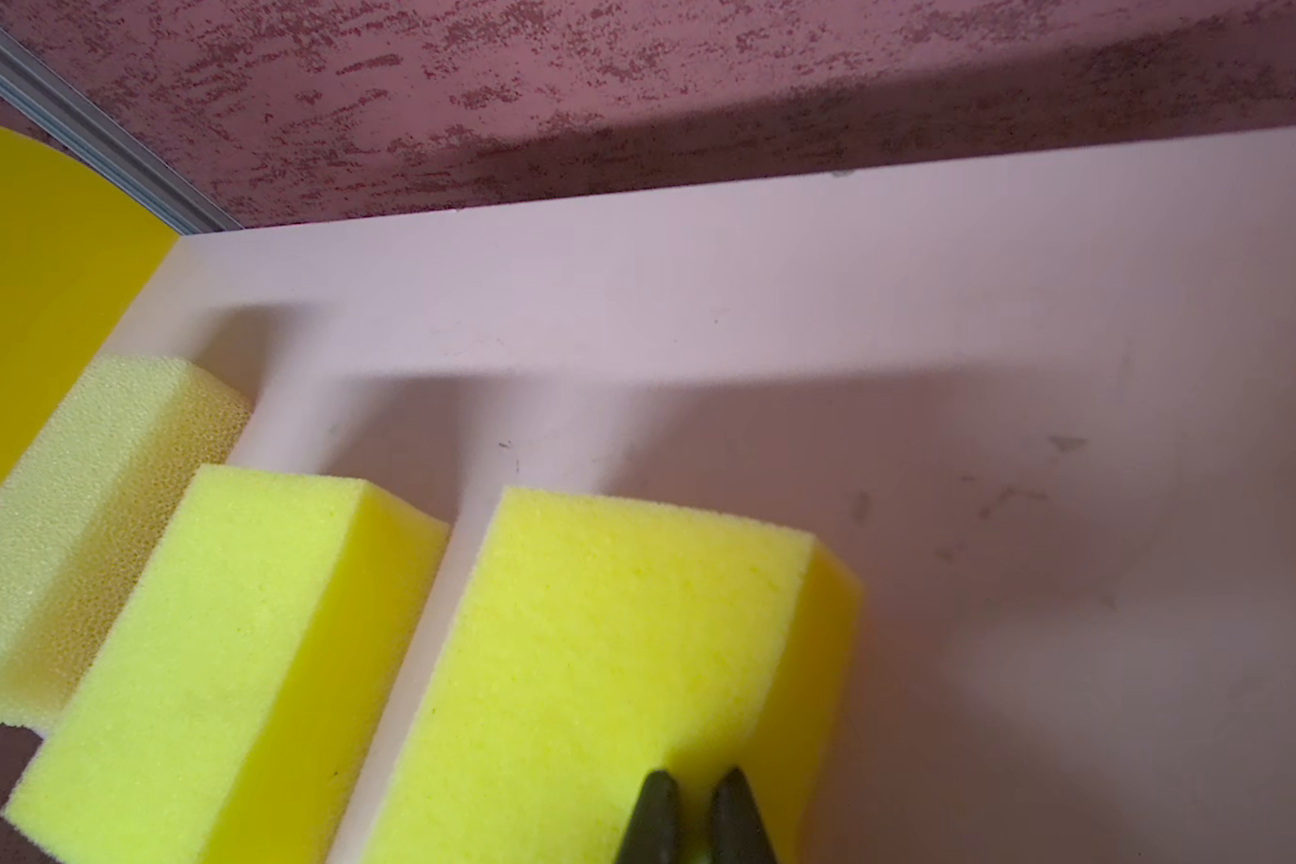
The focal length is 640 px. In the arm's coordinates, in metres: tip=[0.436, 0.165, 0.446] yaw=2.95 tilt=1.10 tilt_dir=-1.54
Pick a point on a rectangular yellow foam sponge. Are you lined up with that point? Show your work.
Rectangular yellow foam sponge: pixel (186, 783)
Going straight down, the gripper lands at: (734, 826)
Offset right in the image ~ -0.105 m
Offset up in the image ~ 0.009 m
Image right, in the arm's axes = (cos(yaw), sin(yaw)) = (cos(2.95), sin(2.95)) = (-0.982, 0.190)
Image up, in the arm's axes = (-sin(yaw), cos(yaw)) = (-0.190, -0.982)
Move = offset right * image right + offset up * image up = -0.105 * (-0.982, 0.190) + 0.009 * (-0.190, -0.982) = (0.101, -0.029) m
Goal = tip + move = (0.436, 0.165) + (0.101, -0.029) = (0.537, 0.136) m
Length of the move = sqrt(0.101**2 + (-0.029)**2) = 0.105 m
Lined up (within 0.02 m)? 0.105 >= 0.02, so no
